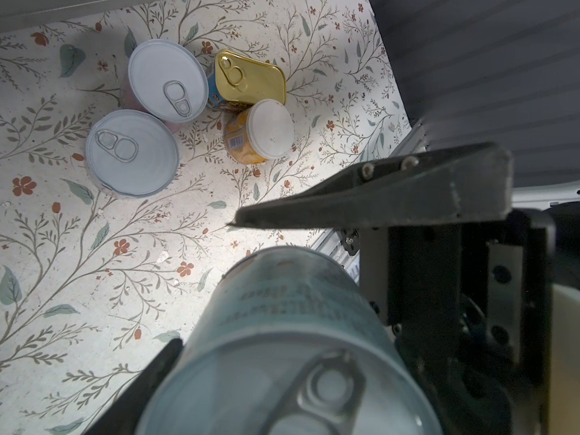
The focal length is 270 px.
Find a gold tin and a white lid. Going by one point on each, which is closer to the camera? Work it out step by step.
Gold tin: pixel (246, 81), depth ≈ 33.2 cm
White lid: pixel (163, 62), depth ≈ 26.2 cm
Compare the depths: 26.2 < 33.2
Closer to the camera: white lid
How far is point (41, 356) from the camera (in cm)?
24.9
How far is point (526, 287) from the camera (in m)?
0.092
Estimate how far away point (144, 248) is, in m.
0.303
